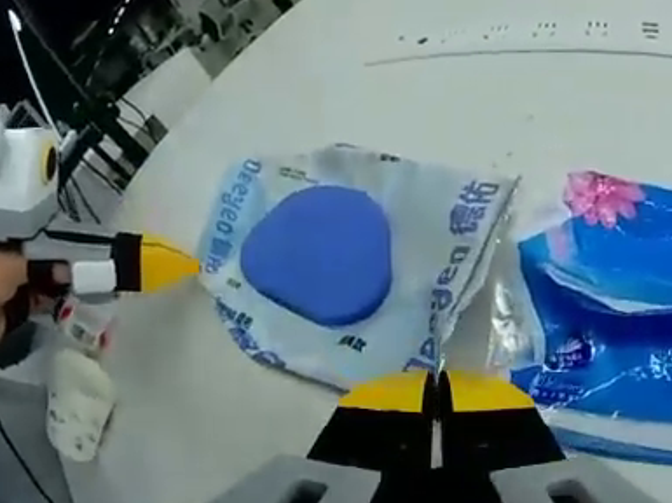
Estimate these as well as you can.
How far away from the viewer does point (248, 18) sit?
roughly 152.7 in
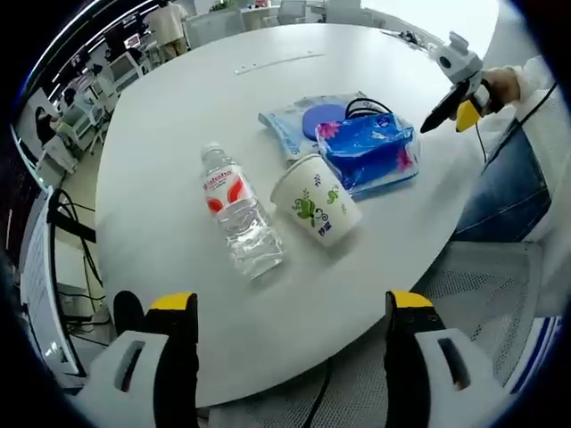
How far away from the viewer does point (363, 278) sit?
roughly 7.9 in
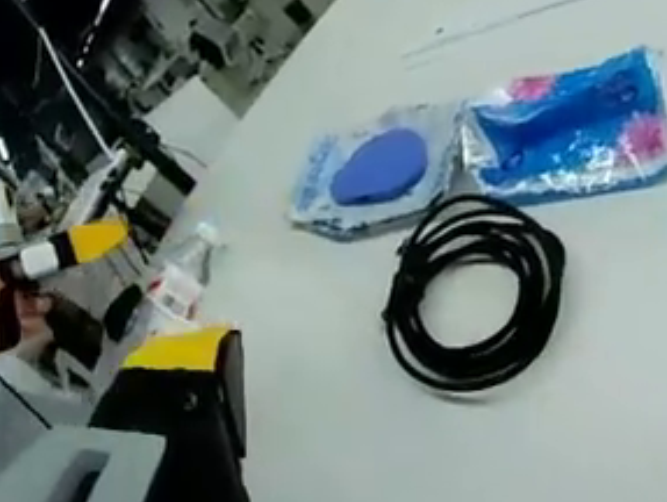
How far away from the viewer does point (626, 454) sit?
roughly 6.5 in
